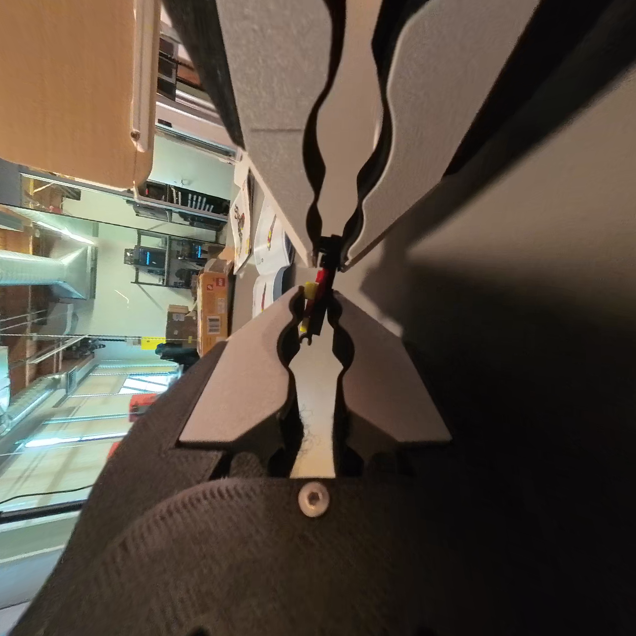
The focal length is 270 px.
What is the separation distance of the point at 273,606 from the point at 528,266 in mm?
100

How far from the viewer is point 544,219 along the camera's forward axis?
0.078 meters

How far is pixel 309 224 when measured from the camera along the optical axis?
105 mm

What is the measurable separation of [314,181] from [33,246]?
5.978 metres

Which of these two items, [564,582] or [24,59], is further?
[24,59]

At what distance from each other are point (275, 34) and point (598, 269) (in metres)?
0.094

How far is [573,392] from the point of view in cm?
6.9

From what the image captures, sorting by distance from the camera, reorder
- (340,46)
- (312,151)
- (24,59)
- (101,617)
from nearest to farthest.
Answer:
(101,617), (340,46), (312,151), (24,59)

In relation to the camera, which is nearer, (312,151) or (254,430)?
(254,430)

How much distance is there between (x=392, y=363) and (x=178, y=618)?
0.071 metres

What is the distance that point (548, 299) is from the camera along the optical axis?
0.076m

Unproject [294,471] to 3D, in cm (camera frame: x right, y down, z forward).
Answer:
(-1.8, 12.2, 21.1)

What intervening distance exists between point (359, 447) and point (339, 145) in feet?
0.643

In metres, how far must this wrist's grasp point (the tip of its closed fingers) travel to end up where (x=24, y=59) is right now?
0.580

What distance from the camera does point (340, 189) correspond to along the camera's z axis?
0.184 metres

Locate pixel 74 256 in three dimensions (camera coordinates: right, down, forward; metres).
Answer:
(-4.437, -1.125, 4.859)

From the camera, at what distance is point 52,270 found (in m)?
4.395

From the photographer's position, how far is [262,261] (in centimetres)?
31.2

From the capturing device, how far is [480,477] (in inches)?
2.26

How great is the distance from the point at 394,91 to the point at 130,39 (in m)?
0.548

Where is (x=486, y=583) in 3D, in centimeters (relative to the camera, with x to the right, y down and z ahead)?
(2.6, 4.1, 4.1)

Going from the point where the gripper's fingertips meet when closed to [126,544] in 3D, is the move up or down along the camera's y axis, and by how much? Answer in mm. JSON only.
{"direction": "down", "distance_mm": 53}

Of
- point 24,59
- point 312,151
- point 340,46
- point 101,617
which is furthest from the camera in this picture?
point 24,59

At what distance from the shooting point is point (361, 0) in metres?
0.177

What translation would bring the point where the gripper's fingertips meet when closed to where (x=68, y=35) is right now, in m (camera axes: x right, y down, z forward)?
(-0.348, -0.378, 0.220)

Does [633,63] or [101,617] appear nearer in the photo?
[101,617]

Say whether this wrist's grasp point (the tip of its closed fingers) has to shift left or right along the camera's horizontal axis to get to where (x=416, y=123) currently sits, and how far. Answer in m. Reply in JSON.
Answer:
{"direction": "right", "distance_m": 0.025}
